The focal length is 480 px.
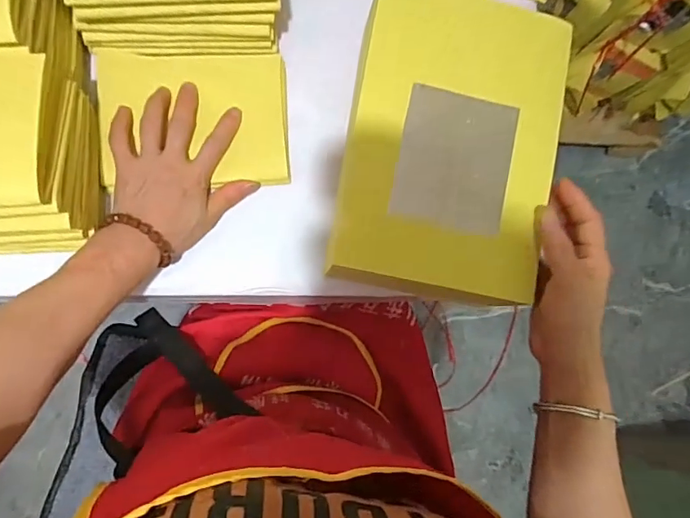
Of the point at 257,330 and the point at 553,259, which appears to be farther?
the point at 257,330

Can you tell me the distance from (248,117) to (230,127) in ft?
0.08

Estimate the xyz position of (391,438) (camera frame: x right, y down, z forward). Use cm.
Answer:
(4.4, 17.3, 46.1)

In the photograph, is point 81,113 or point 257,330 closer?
point 81,113

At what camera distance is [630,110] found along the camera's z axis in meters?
1.25

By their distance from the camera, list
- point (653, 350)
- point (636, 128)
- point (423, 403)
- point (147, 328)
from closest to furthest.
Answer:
1. point (147, 328)
2. point (423, 403)
3. point (636, 128)
4. point (653, 350)

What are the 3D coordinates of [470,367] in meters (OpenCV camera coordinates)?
(0.345, 0.302, 1.349)

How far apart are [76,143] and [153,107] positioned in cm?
7.5

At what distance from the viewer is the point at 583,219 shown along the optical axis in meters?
0.38

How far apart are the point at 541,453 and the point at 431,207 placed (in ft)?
0.67

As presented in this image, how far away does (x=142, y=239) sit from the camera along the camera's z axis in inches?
14.50

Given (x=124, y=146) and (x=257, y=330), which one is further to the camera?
(x=257, y=330)

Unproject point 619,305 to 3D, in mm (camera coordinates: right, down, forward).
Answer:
(835, 144, 1516)

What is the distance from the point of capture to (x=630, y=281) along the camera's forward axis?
4.907 ft

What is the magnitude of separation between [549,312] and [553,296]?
12 mm

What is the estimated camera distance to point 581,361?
1.157 ft

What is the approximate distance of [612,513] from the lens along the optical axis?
0.34 metres

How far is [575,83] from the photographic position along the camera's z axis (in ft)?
3.58

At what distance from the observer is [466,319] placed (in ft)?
4.46

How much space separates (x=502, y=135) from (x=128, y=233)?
29.9cm

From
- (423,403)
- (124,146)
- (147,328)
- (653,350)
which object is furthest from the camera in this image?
(653,350)

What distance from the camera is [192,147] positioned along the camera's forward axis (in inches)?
16.44

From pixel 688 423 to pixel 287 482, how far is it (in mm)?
1720
